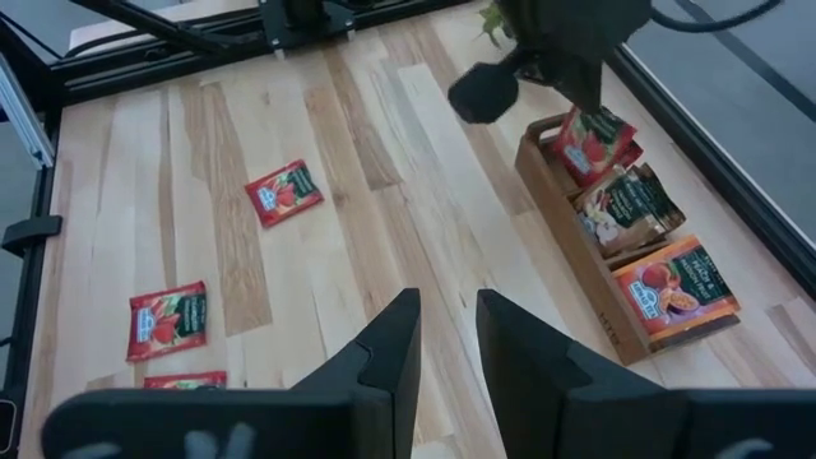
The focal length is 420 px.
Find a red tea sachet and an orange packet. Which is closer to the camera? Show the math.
Red tea sachet: pixel (168, 313), depth ≈ 40.4 cm
Orange packet: pixel (678, 295), depth ≈ 33.4 cm
Compare the depths: 33.4 < 40.4
Closer: orange packet
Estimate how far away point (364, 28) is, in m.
0.619
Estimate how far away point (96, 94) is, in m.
0.569
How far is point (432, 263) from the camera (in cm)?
42.4
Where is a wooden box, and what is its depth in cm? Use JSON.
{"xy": [551, 185], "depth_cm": 40.9}
